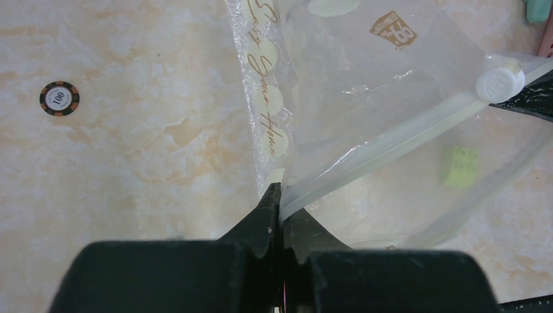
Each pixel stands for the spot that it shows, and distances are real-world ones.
Point (126, 207) is how far from point (28, 51)? No need to be exact. Answer in a sentence. A straight line from point (28, 51) to point (126, 207) would be 21 cm long.
What is the depth value of point (126, 207)? No need to be exact. Tell me briefly. Point (126, 207) sits 31 cm from the camera.
I want to know how far point (179, 37) is from the camera. No need to be exact. Tell me briefly. The camera's distance to point (179, 37) comes out to 33 cm.
Quick check: how far is point (179, 37) from point (143, 176)? No need to be exact. Tell me briefly. The 3D distance between point (179, 37) and point (143, 176) comes to 17 cm.
How much is the distance from point (414, 212) to point (43, 197)? No need to be exact. Tell me briefly. The straight-line distance between point (414, 212) and point (43, 197) is 42 cm.
